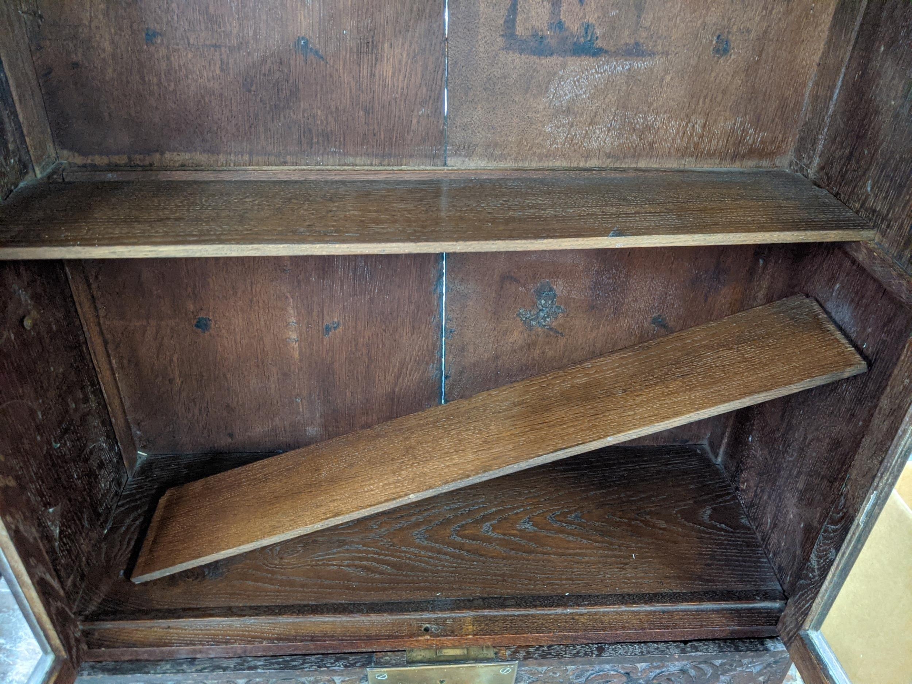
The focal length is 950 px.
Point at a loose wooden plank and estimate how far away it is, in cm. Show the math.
Position in the image: (500, 434)
Edges: (144, 544), (839, 336)
Apparent size = sqrt((839 - 144)^2 + (544 - 336)^2) = 725 px
Real size: about 80.0 cm
Depth = focal length * real size / apparent size = 950 * 80.0 / 725 = 104.8 cm
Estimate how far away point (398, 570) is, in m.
1.120
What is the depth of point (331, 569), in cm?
112.0
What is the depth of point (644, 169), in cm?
107.0
